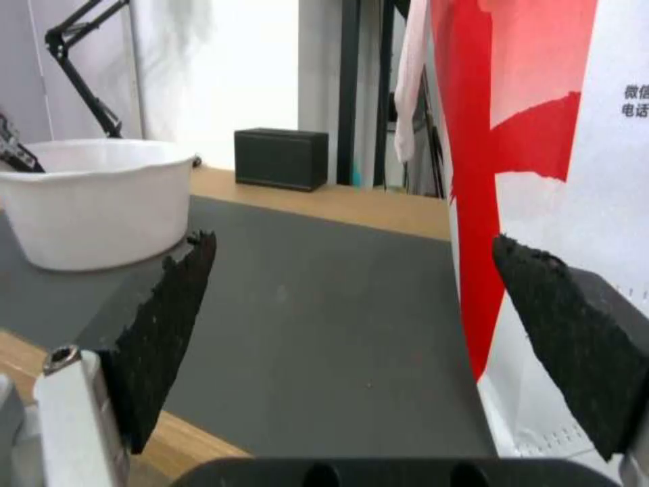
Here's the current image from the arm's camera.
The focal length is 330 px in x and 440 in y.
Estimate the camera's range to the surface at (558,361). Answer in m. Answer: Around 0.095 metres.
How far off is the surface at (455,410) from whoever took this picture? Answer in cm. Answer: The depth is 24.1 centimetres.
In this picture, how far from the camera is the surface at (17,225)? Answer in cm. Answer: About 38.8 centimetres.
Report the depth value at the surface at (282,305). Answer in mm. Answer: Roughly 355 millimetres from the viewpoint.
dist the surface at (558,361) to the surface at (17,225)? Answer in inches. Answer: ~20.6 inches
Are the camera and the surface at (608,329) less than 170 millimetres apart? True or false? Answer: True.
